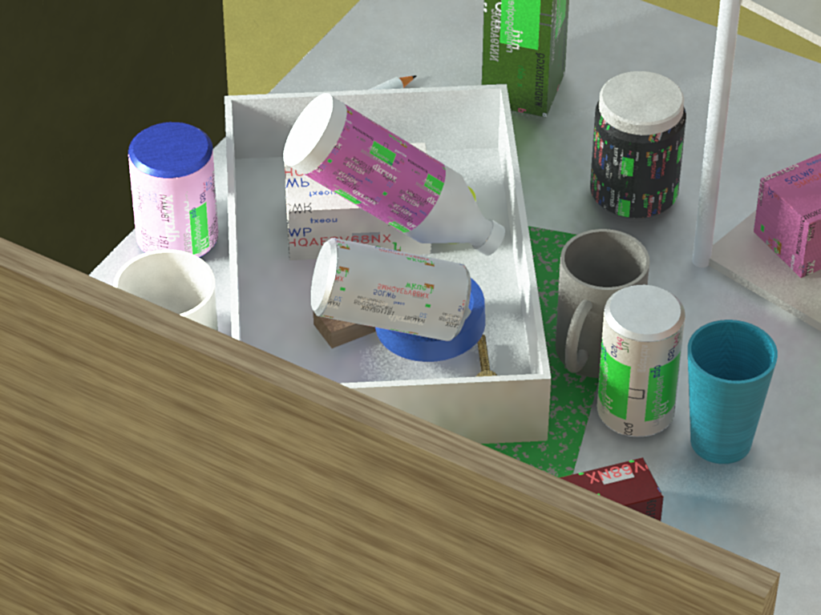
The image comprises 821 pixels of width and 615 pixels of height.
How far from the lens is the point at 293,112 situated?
2398mm

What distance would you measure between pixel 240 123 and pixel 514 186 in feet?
0.903

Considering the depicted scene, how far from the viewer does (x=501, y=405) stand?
214.7 cm

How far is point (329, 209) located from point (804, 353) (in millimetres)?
434

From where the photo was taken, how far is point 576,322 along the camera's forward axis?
2.159 metres

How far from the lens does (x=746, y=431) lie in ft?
7.009

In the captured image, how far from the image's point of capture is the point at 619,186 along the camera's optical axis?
2.352m

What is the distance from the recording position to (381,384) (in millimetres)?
2123

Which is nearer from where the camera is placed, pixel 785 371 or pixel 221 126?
pixel 785 371

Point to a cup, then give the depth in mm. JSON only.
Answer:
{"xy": [727, 387], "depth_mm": 2085}

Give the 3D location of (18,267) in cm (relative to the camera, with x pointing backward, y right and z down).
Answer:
(-155.9, -23.6, -2.4)

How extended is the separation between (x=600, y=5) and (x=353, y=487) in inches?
46.93

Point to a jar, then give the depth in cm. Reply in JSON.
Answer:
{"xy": [637, 144], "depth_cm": 231.2}

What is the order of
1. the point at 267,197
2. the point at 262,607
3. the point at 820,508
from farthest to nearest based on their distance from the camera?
the point at 267,197 > the point at 820,508 > the point at 262,607

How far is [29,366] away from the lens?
1613 mm

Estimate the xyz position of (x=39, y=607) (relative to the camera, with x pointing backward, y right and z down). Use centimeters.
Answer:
(-179.5, -25.7, 20.8)

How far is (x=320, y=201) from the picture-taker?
229.1 centimetres

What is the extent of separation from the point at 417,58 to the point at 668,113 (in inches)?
13.12

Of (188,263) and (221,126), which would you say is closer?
(188,263)
